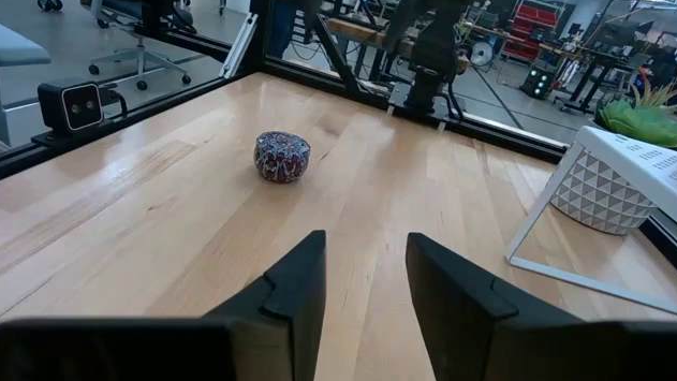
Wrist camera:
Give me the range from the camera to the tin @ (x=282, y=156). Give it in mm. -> 370mm from the camera.
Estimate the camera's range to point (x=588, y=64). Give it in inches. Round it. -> 151in or so.
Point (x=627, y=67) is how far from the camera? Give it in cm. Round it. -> I'd estimate 371cm.
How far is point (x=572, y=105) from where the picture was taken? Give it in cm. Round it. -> That's 401cm.
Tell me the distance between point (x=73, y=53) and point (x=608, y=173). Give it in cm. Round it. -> About 320cm apart.
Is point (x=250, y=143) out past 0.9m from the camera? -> no
